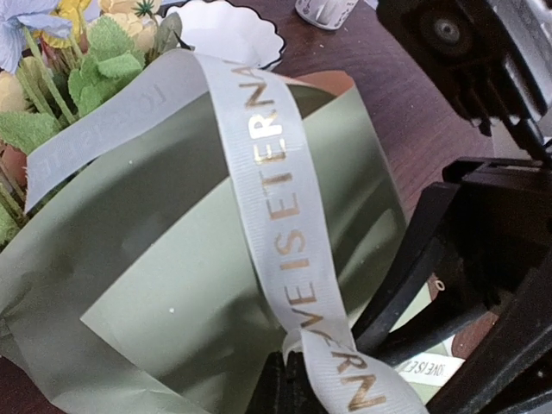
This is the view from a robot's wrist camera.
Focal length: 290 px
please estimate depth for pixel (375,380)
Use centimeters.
Maybe 5.9 centimeters.
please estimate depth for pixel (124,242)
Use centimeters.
Maybe 11.9 centimeters.
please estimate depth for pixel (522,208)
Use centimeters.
Maybe 7.1 centimeters.
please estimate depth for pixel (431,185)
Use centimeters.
Maybe 10.6 centimeters.
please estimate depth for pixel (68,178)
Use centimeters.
Maybe 11.0 centimeters.
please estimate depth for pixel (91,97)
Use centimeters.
Maybe 11.9 centimeters.
